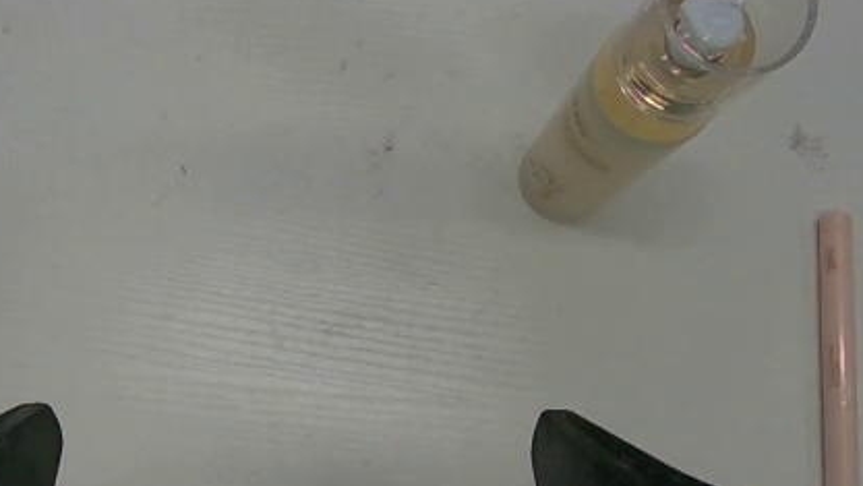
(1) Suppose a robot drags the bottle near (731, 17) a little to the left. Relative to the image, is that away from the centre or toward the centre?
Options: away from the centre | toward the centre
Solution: toward the centre
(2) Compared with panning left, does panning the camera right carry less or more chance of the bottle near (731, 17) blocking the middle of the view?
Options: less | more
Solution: more
